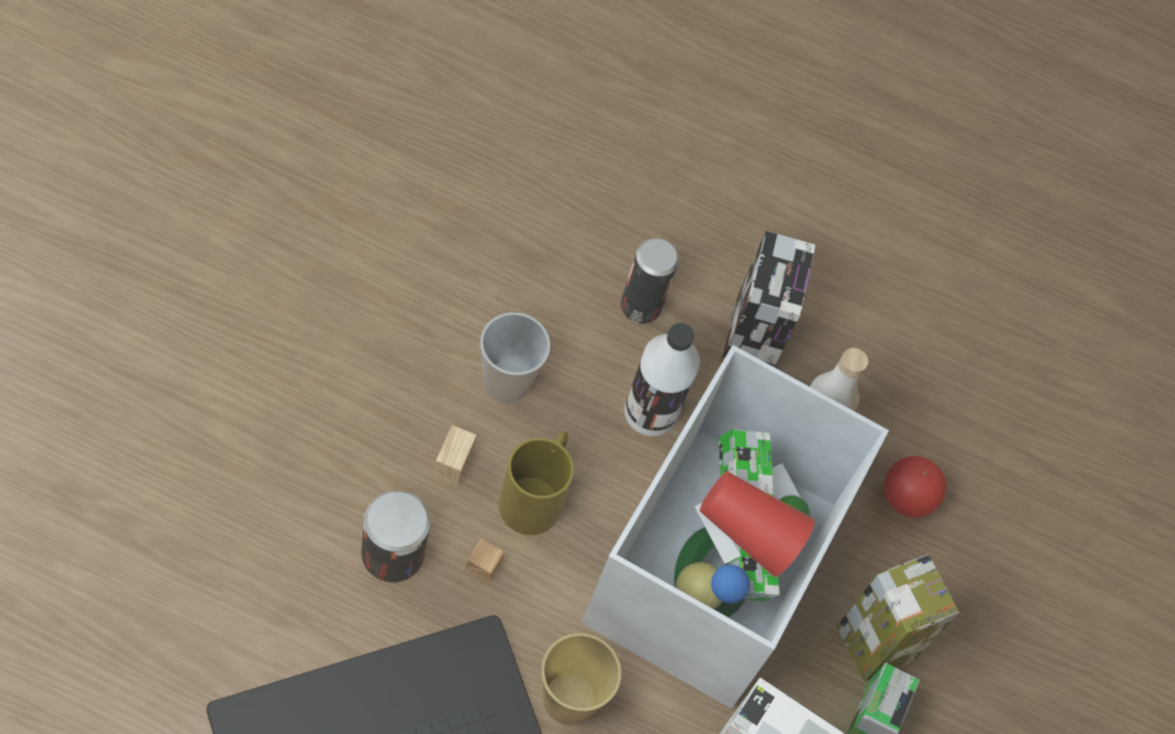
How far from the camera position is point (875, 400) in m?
2.405

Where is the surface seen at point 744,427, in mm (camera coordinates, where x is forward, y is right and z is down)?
(2286, 188, 72)

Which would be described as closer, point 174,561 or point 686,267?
point 174,561

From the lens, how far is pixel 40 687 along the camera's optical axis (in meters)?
2.099

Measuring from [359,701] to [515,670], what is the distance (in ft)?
0.592

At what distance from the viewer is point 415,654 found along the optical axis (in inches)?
85.11

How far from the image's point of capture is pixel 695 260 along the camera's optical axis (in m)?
2.461

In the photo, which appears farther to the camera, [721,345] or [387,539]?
[721,345]

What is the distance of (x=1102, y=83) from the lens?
2683mm

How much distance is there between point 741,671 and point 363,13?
105.1 centimetres

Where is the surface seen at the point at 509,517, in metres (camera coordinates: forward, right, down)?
(2.238, -0.093, 0.177)

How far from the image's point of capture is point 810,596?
7.458 feet

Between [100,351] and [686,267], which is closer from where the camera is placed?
[100,351]

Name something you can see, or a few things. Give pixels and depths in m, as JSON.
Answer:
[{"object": "cube", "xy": [485, 560], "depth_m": 2.203}, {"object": "mug", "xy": [536, 477], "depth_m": 2.285}]

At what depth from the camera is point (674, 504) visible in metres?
2.299

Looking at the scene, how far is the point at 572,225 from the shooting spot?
245.9cm

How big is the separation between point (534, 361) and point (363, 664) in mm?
427

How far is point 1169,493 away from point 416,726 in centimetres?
99.9
